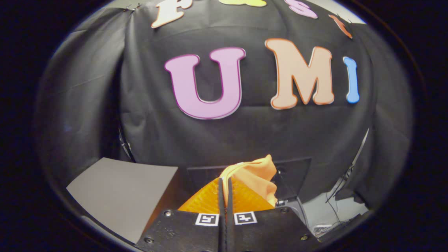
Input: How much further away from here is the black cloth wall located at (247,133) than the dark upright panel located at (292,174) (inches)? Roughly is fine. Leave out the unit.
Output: 8
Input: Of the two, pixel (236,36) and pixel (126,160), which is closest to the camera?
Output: pixel (236,36)
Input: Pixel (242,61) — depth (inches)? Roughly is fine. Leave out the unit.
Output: 17
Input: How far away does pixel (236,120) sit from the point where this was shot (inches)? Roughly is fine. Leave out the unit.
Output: 20
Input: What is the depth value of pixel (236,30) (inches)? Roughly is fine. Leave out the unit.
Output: 15
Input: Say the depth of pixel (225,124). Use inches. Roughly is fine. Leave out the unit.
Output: 21
